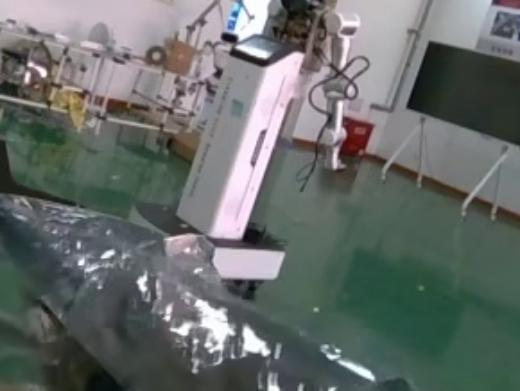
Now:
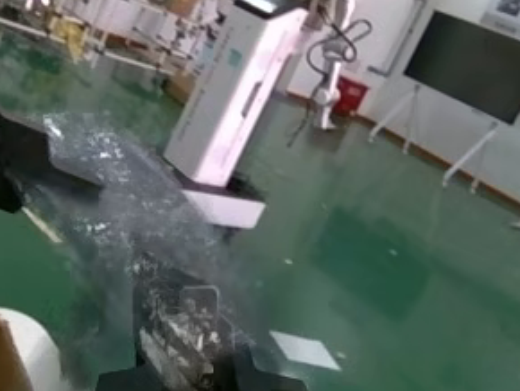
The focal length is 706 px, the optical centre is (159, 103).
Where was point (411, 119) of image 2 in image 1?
[421, 151]
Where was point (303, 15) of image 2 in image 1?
[300, 58]
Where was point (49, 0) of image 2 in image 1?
[47, 72]
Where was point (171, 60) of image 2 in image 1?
[173, 118]
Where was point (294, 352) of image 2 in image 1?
out of view
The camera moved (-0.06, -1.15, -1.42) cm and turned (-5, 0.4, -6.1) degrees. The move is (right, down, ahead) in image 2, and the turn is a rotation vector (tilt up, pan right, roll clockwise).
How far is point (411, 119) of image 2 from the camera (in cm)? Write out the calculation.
Same point in image 1: (421, 151)
Lens distortion: small
With the camera's turn undone = (421, 151) rotated by (5, -0.4, 6.1) degrees = (411, 117)
Disparity in y = 117 - 119 = -2 px, too small to triangulate
Estimated depth ~ 728.9 cm
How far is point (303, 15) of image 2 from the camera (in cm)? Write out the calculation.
Same point in image 1: (300, 58)
Lens distortion: small
With the camera's turn undone = (300, 58) rotated by (5, -0.4, 6.1) degrees = (303, 11)
Disparity in y = 11 - 15 = -4 px, too small to triangulate
Estimated depth ~ 306.5 cm
